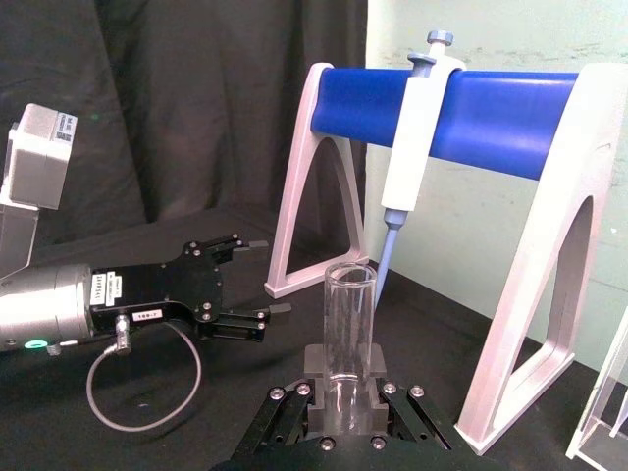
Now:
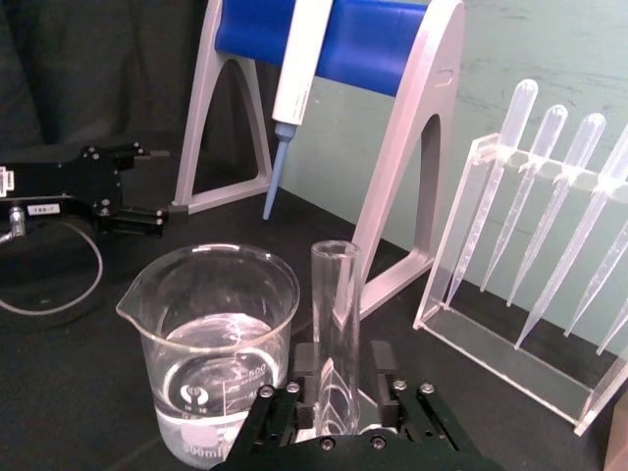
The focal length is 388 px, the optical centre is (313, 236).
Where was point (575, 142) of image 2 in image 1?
out of view
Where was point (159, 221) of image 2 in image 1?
[261, 325]
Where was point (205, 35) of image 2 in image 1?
[301, 118]
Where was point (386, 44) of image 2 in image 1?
[519, 120]
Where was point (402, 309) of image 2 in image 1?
[545, 426]
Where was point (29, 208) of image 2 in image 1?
[134, 315]
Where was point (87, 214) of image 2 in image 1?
[189, 317]
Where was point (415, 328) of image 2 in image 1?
[569, 456]
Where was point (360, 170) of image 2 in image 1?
[454, 233]
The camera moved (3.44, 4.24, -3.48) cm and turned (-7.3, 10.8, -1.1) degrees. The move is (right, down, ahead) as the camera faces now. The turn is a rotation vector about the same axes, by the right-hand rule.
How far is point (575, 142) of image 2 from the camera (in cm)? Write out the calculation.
Same point in image 1: out of view, so can't triangulate
Estimated depth ≈ 25.4 cm
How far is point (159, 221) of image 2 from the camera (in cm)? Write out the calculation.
Same point in image 1: (261, 325)
Lens distortion: small
With the camera's turn undone = (261, 325) rotated by (7.3, -10.8, 1.1) degrees = (184, 275)
Parallax in y = 275 − 221 = 54 px
Pixels from centre = 275 − 236 = 39 px
Depth = (focal length × move down − pixels from centre × move ahead) ÷ parallax = (388 × 4.24 − 39 × (-3.48)) ÷ 54 = (1645.12 − (-135.72)) ÷ 54 = 1780.84 ÷ 54 = 33.0 cm
